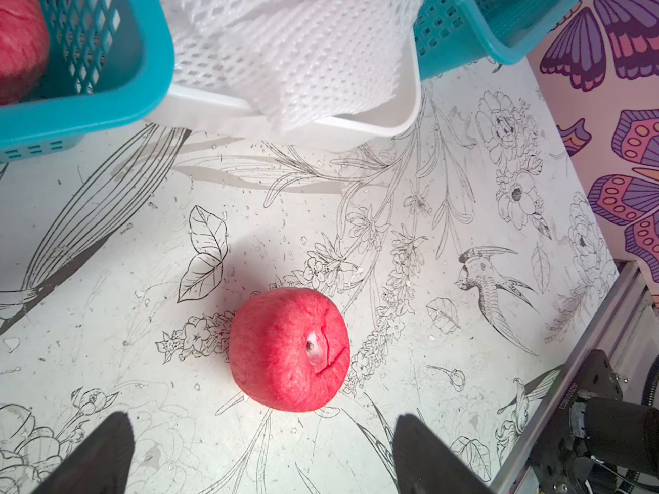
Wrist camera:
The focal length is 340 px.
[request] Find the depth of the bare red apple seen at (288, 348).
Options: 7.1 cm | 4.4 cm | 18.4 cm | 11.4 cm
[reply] 18.4 cm
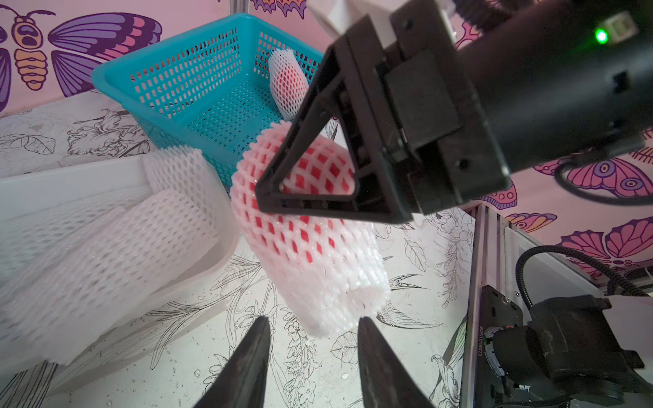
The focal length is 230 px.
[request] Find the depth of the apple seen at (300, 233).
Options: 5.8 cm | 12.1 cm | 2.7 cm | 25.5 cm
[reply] 12.1 cm
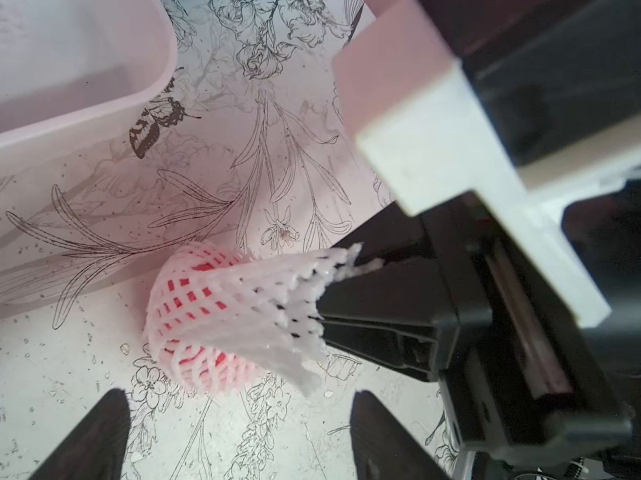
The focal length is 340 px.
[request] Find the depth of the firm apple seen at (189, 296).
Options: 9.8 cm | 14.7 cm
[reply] 14.7 cm
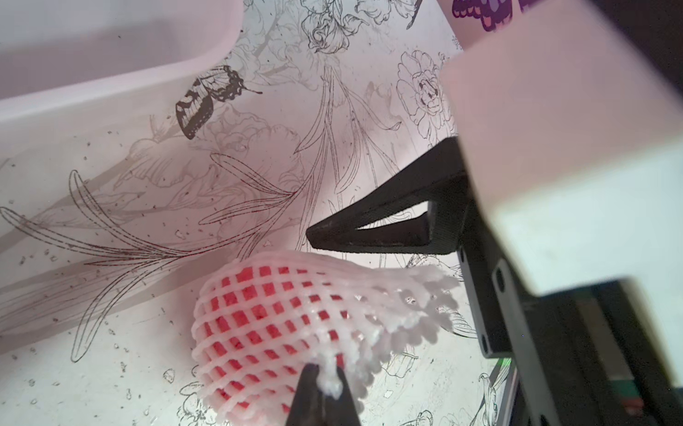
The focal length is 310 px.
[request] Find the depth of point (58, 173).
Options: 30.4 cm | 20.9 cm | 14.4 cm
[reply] 14.4 cm
